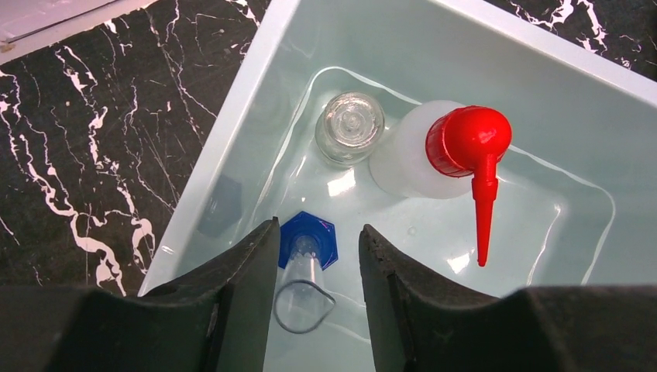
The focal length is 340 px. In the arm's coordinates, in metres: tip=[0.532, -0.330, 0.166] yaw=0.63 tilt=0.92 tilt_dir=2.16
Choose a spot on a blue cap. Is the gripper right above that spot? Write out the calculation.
Blue cap: pixel (307, 225)
Going straight down, the gripper lands at: (311, 217)
Offset right in the image ~ -0.004 m
Offset up in the image ~ -0.006 m
Image right, in the arm's axes = (cos(yaw), sin(yaw)) = (cos(0.63), sin(0.63)) = (0.808, 0.589)
Image up, in the arm's axes = (-sin(yaw), cos(yaw)) = (-0.589, 0.808)
Move = offset right * image right + offset up * image up = -0.004 * (0.808, 0.589) + (-0.006) * (-0.589, 0.808) = (0.000, -0.007) m
Target = tip + move = (0.532, -0.330) + (0.000, -0.007) = (0.532, -0.337) m
Length of the move = sqrt(0.000**2 + (-0.007)**2) = 0.007 m
Lined up (within 0.02 m)? 0.007 < 0.02, so yes
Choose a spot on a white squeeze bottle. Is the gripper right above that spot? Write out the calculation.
White squeeze bottle: pixel (436, 158)
Going straight down, the gripper lands at: (311, 217)
Offset right in the image ~ 0.061 m
Offset up in the image ~ 0.035 m
Image right, in the arm's axes = (cos(yaw), sin(yaw)) = (cos(0.63), sin(0.63)) = (0.808, 0.589)
Image up, in the arm's axes = (-sin(yaw), cos(yaw)) = (-0.589, 0.808)
Move = offset right * image right + offset up * image up = 0.061 * (0.808, 0.589) + 0.035 * (-0.589, 0.808) = (0.029, 0.064) m
Target = tip + move = (0.532, -0.330) + (0.029, 0.064) = (0.561, -0.266) m
Length of the move = sqrt(0.029**2 + 0.064**2) = 0.070 m
Lined up (within 0.02 m)? 0.070 >= 0.02, so no
